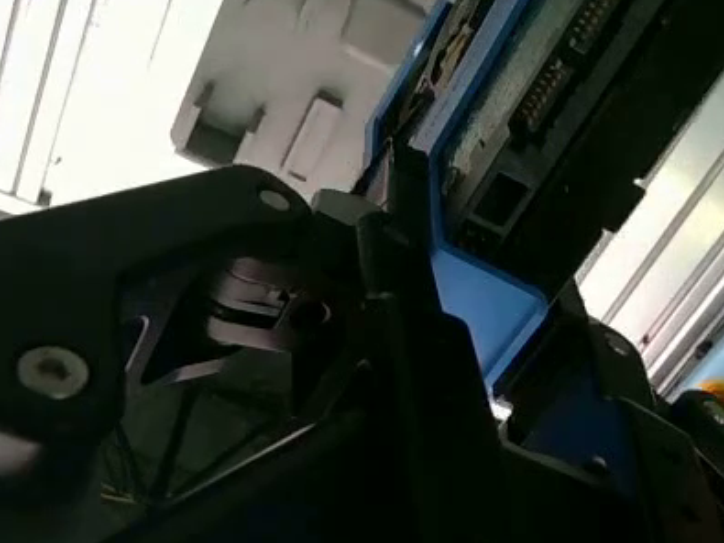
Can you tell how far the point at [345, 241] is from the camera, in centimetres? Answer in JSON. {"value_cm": 12.2}
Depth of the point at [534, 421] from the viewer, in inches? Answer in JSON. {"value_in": 4.9}
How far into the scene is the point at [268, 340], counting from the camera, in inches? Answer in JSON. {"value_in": 4.5}
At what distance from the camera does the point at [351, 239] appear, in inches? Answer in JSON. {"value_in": 4.8}
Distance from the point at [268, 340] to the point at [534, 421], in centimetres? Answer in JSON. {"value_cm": 4.8}
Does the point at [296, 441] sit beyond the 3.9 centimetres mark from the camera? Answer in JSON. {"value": true}
